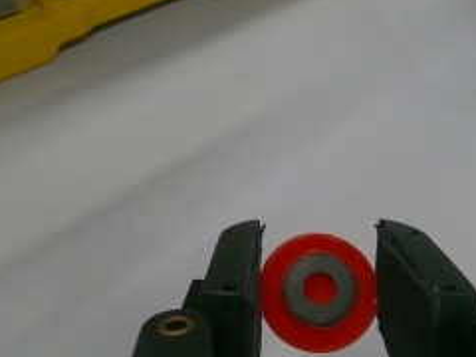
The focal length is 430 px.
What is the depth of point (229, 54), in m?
0.274
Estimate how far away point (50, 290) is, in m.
0.179
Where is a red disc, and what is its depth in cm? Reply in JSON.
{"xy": [312, 338], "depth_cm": 8.9}
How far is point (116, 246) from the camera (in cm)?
19.3
